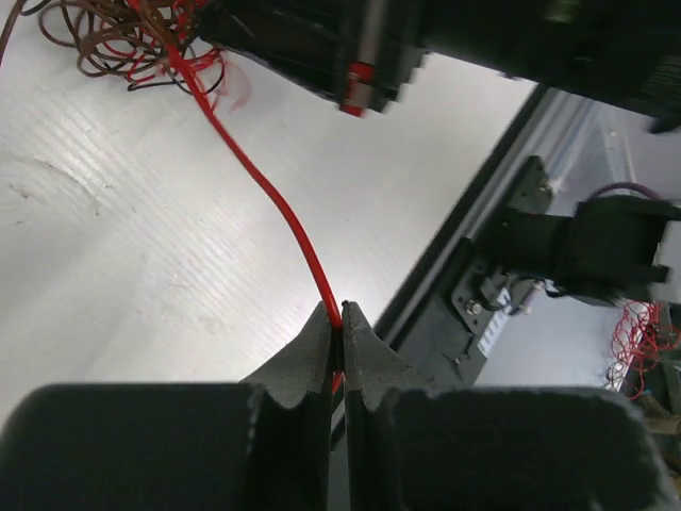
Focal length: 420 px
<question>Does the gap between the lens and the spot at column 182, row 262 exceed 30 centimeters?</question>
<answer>No.</answer>
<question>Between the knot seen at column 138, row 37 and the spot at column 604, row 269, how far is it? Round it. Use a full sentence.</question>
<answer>As the crow flies, the spot at column 604, row 269 to the knot seen at column 138, row 37 is 34 centimeters.</answer>
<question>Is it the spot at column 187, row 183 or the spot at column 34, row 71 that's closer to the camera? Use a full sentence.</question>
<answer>Comparing the spot at column 187, row 183 and the spot at column 34, row 71, the smaller distance from the camera belongs to the spot at column 34, row 71.</answer>
